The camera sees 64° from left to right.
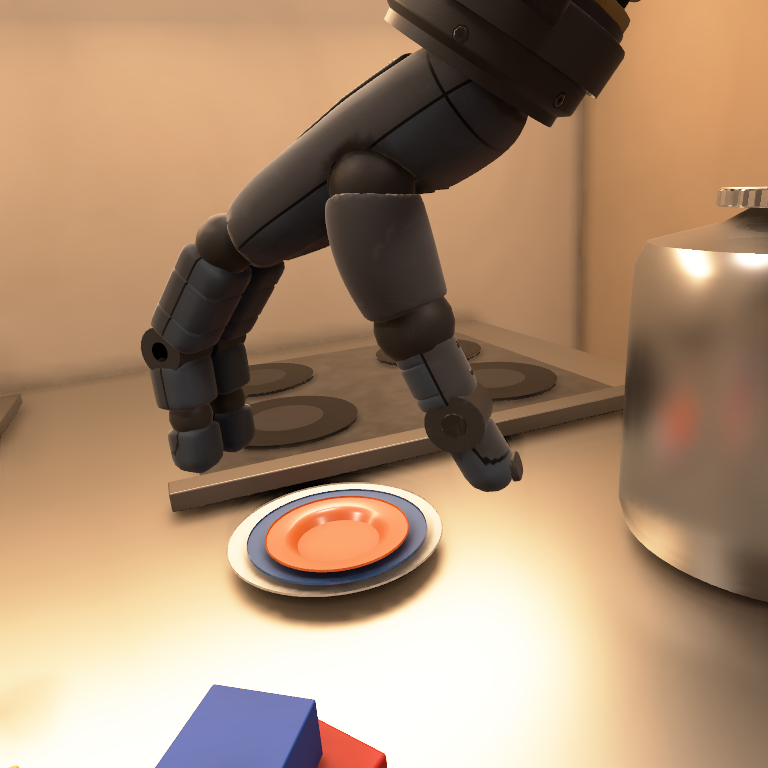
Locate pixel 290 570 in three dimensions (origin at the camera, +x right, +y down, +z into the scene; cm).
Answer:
(-6.6, 13.1, 43.3)

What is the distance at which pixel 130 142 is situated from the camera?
1029 mm

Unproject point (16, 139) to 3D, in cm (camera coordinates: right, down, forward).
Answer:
(-58.0, -38.6, 97.1)

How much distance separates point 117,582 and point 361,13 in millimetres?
1054

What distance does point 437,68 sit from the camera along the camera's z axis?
0.484 feet

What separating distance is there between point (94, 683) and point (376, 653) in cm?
16.9

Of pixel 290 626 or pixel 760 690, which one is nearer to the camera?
pixel 760 690

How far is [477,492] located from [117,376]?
78.5cm

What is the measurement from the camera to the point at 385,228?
15.6 centimetres

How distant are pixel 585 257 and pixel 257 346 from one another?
2.490ft

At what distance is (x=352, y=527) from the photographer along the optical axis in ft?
1.608

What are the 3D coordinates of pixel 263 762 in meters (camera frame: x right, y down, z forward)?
(-0.046, 0.145, 0.235)

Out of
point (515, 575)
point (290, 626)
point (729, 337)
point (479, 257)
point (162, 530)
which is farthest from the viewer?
point (479, 257)

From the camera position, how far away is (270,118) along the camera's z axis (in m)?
1.098

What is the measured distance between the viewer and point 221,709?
0.262 meters

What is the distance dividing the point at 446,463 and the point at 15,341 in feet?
2.667

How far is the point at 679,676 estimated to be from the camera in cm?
33.7

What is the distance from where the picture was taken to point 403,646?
376mm

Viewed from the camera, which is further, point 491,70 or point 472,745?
point 472,745

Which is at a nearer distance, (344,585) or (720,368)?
(720,368)

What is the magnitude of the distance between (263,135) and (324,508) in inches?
32.43

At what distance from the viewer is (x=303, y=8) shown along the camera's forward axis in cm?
107.4

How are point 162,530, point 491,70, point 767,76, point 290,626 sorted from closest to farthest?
point 491,70, point 290,626, point 162,530, point 767,76
